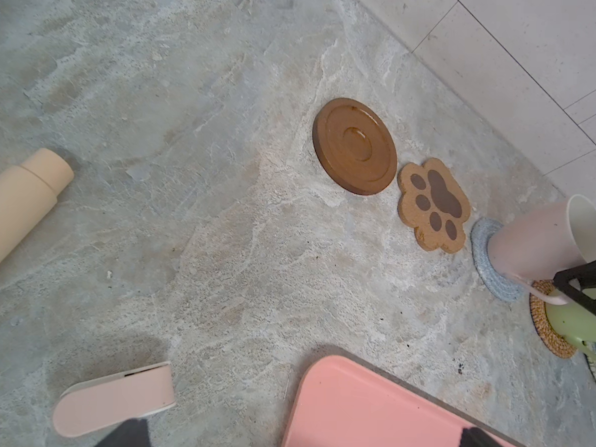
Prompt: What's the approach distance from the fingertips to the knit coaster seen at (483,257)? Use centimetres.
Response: 31.6

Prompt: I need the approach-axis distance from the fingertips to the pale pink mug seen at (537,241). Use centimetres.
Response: 28.3

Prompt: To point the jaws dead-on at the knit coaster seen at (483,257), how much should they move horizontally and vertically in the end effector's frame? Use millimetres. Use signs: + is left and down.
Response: (-228, 130)

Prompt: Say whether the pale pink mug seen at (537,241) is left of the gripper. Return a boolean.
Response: false

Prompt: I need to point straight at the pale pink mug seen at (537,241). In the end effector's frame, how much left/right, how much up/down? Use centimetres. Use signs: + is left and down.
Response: (-26.5, 9.1)

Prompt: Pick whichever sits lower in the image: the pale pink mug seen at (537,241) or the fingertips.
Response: the fingertips

